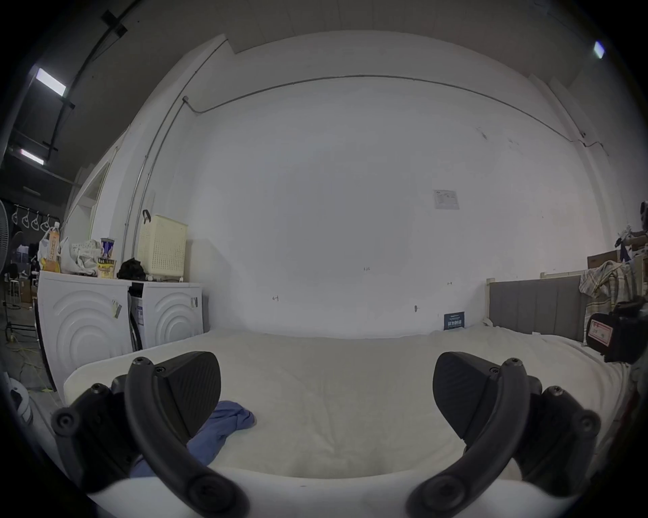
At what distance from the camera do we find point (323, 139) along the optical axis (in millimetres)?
1473

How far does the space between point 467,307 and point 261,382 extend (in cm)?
140.5

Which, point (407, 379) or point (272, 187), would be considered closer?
point (407, 379)

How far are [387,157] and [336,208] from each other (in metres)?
0.62

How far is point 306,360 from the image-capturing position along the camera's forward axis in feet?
2.62

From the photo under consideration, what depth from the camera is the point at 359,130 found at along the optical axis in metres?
1.44

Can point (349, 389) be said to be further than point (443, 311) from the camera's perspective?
No

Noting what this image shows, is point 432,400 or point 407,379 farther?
point 407,379

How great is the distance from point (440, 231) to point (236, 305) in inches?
65.43

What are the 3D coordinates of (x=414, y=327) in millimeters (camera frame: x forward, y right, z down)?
(1181, 621, 470)

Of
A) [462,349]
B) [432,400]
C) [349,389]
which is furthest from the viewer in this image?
[462,349]

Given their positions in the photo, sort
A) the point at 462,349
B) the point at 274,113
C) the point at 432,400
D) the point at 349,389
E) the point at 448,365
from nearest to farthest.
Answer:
the point at 448,365 → the point at 432,400 → the point at 349,389 → the point at 462,349 → the point at 274,113

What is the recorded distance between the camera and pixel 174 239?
1.25 meters

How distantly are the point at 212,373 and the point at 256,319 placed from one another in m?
1.42

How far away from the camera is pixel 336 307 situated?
1.28 metres

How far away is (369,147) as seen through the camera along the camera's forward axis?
1402 mm

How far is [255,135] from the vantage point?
160.7 cm

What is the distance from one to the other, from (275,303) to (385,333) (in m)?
0.81

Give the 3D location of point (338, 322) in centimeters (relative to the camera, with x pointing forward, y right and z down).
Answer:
(126.2, 9.9, 43.0)

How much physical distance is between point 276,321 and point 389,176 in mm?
1387

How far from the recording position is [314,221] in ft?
4.55

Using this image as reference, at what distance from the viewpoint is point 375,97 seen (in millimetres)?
1470

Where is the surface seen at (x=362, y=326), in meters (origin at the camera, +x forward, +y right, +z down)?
(1.235, 0.258, 0.457)
